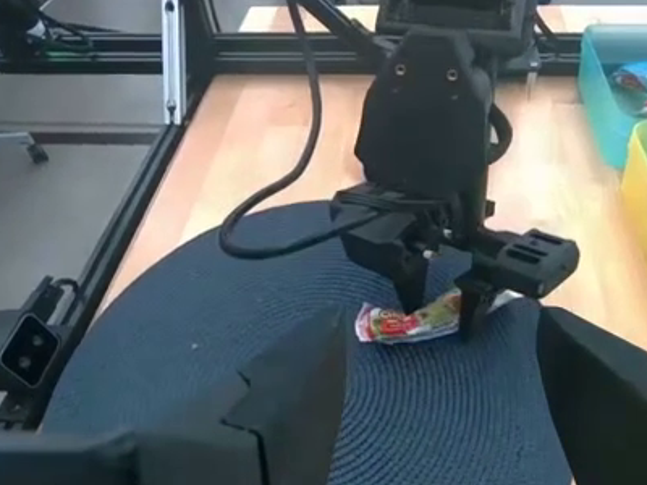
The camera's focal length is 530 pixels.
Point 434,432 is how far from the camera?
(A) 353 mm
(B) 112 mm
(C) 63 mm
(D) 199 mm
(A) 353 mm
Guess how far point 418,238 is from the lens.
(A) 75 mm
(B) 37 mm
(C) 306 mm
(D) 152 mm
(C) 306 mm
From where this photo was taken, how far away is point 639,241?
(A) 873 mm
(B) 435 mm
(B) 435 mm
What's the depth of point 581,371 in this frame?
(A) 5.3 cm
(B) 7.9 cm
(B) 7.9 cm
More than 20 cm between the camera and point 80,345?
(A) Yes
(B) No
(A) Yes
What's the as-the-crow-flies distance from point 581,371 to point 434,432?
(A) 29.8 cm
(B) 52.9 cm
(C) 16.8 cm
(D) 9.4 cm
(A) 29.8 cm
